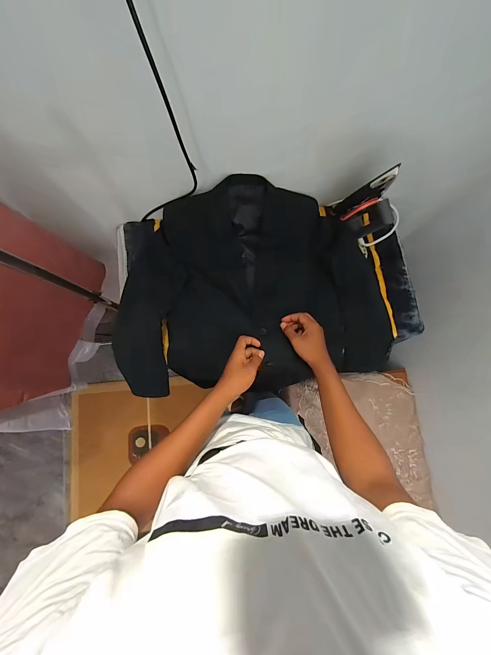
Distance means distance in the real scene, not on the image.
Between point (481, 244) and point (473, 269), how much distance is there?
0.050 metres

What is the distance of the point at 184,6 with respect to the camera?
367mm

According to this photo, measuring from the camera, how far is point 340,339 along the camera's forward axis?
674mm

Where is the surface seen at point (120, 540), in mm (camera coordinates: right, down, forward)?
(-148, 252, 297)

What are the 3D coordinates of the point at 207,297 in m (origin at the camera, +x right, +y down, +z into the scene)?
(-0.102, -0.082, 0.679)

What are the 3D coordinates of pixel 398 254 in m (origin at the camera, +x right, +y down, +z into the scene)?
(0.436, -0.208, 0.716)

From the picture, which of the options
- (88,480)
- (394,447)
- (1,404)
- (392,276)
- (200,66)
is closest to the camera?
(200,66)

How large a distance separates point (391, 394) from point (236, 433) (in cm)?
89.0

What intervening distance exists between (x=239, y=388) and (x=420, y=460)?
104.3cm

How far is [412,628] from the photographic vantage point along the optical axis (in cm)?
17.5

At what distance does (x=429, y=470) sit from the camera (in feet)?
3.489

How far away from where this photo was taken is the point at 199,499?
0.285 m

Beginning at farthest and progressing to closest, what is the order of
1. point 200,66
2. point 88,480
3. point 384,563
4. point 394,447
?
1. point 88,480
2. point 394,447
3. point 200,66
4. point 384,563

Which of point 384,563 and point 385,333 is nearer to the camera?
point 384,563

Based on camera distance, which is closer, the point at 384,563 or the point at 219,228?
the point at 384,563

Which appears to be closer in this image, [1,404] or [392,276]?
[1,404]

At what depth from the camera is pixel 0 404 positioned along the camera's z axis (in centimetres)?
57.3

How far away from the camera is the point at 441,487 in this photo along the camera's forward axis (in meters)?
1.038

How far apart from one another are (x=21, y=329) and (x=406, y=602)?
2.528ft

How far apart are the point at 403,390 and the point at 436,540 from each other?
3.126 feet

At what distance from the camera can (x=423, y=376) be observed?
106.2 centimetres

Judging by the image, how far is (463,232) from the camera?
0.564 meters

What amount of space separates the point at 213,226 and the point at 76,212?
15.07 inches
